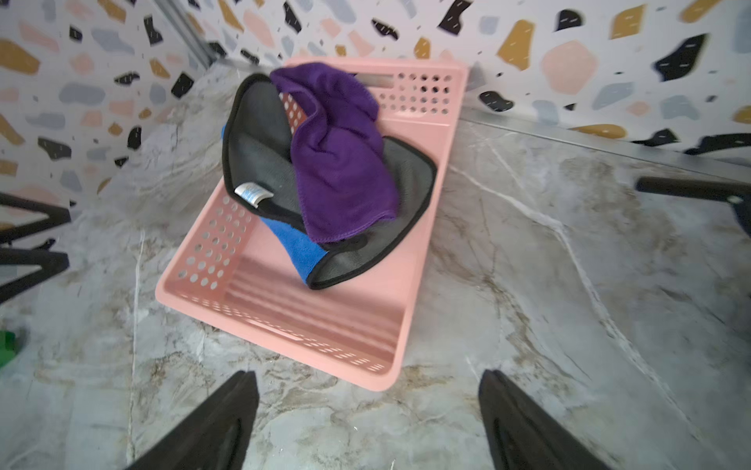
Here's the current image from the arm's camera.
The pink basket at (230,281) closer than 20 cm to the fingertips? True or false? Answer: False.
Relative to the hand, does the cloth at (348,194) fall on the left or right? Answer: Left.
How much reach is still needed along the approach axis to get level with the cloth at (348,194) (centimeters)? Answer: ~24.6 cm.
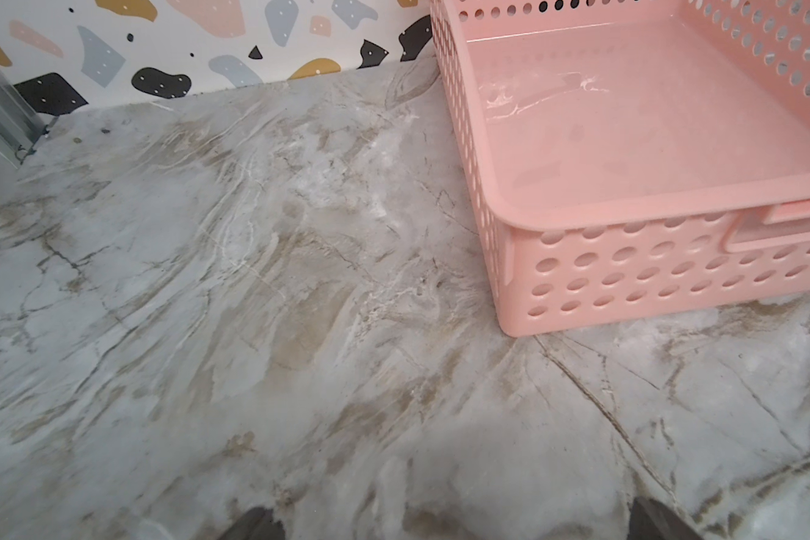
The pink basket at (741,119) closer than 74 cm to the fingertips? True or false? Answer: True.
